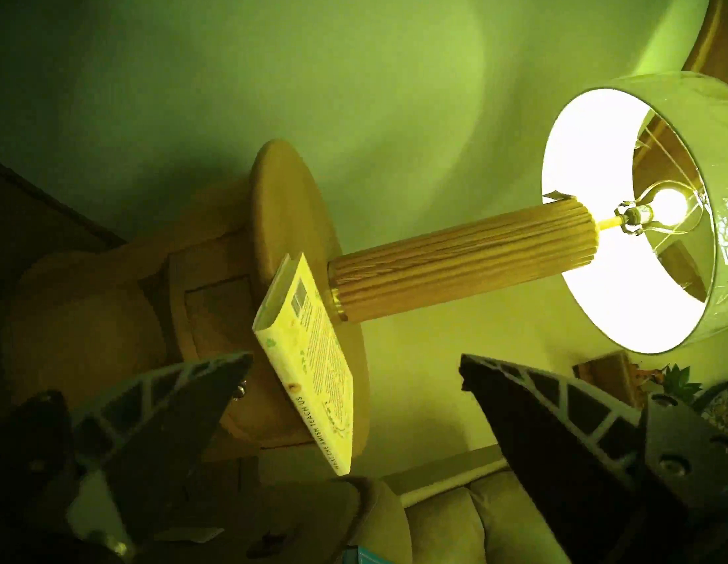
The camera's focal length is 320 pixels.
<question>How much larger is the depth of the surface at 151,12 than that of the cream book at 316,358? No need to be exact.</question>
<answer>0.07m</answer>
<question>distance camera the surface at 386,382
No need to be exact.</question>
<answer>1.26m</answer>
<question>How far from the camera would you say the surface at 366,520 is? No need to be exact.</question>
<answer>0.49m</answer>
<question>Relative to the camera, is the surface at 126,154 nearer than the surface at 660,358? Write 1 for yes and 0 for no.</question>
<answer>1</answer>
